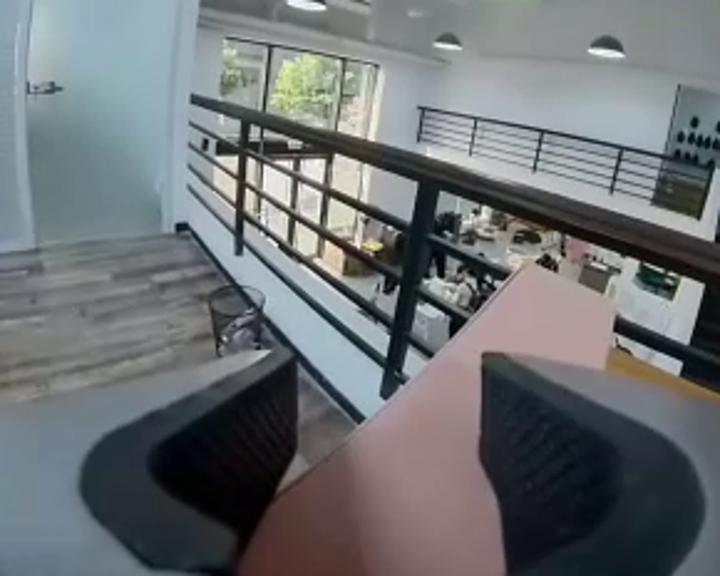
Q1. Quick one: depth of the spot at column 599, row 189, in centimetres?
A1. 550.0

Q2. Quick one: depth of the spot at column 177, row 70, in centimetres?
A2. 204.0

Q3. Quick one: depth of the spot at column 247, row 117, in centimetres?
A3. 181.5

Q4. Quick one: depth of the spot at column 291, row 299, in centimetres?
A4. 190.0

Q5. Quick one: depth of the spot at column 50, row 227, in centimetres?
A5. 213.5

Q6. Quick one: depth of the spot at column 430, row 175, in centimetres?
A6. 101.4

